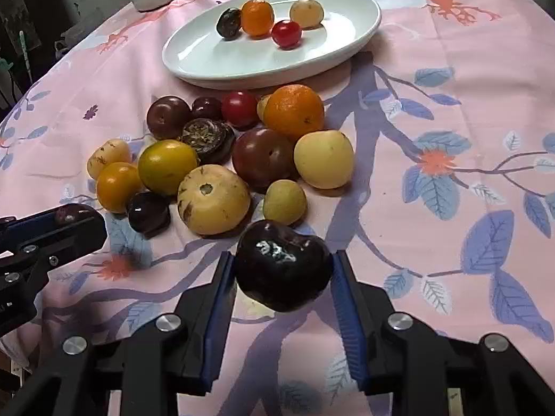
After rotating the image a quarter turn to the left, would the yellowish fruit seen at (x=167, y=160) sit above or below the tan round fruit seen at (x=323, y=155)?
below

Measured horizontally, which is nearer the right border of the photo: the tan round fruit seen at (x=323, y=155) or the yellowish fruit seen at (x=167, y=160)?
the tan round fruit

